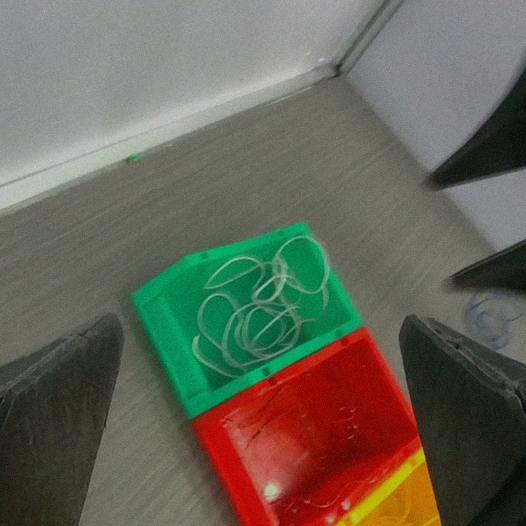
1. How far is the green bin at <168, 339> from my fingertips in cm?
27.6 cm.
